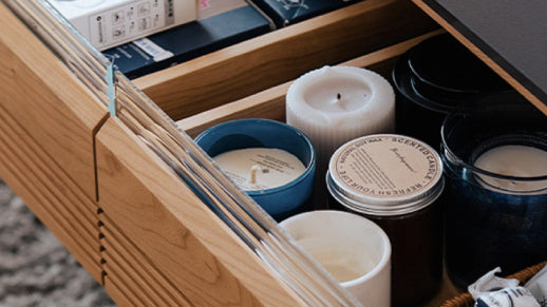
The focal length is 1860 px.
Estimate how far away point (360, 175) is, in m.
1.27
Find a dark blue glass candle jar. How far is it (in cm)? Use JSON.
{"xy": [509, 186], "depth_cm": 126.9}
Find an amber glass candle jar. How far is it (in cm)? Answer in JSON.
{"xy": [396, 207], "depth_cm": 125.6}
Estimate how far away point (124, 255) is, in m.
1.33
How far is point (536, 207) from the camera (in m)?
1.25
